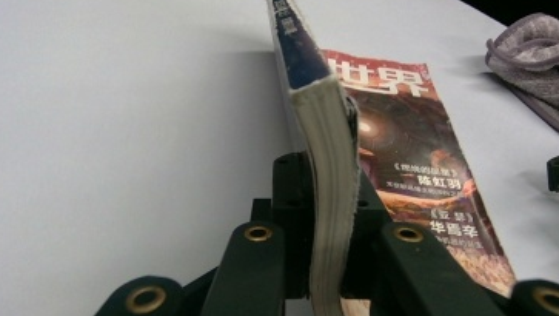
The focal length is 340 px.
### Along the viewing direction, how far away is the spot at [156, 22] in cm? Use a full sentence.
In camera coordinates, the spot at [156, 22] has a depth of 29.1 cm.

### Estimate how far from the lens the spot at [188, 227] is. Answer in cm. Use a full sentence.
In camera coordinates, the spot at [188, 227] has a depth of 15.4 cm.

### How far off is the spot at [219, 142] from whoever took this picture in cm? Use a full sentence.
From where the picture was taken, the spot at [219, 142] is about 19.8 cm away.

### Find the depth of the spot at [462, 102]. Answer in cm. Use a full sentence.
The spot at [462, 102] appears at a camera distance of 30.1 cm.

### Give me the depth of the spot at [190, 231]. Answer in cm. Use a full sentence.
Along the camera's viewing axis, the spot at [190, 231] is 15.3 cm out.

